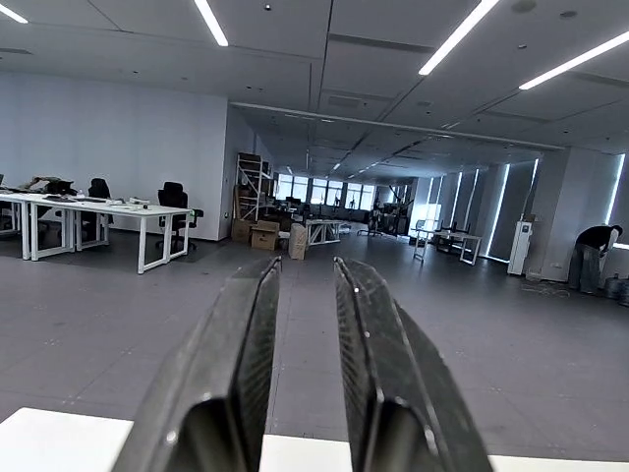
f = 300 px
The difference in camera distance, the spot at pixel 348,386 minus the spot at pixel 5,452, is -291 millimetres.
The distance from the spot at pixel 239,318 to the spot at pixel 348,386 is 30 millimetres.
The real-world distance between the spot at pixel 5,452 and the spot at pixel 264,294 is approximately 534 millimetres.
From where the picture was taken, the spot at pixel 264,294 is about 72 millimetres away.
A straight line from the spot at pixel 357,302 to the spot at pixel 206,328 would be 33 millimetres long.
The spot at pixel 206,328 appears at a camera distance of 62 millimetres.
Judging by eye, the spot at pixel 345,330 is 72 millimetres from the camera.
